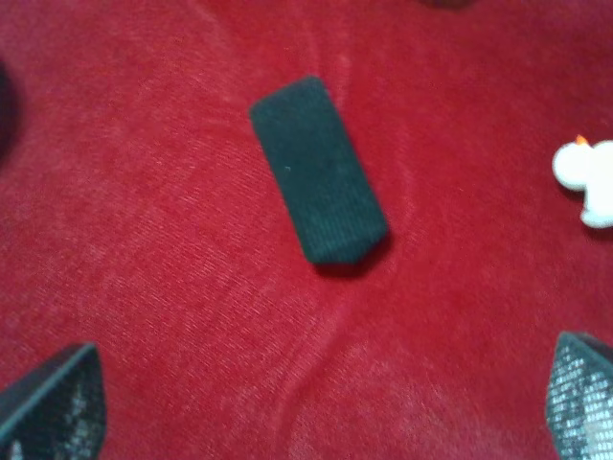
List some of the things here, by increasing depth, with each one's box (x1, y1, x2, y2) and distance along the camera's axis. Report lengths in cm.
- white toy figurine: [553, 136, 613, 228], 36.1 cm
- black fabric block: [250, 77, 388, 264], 36.2 cm

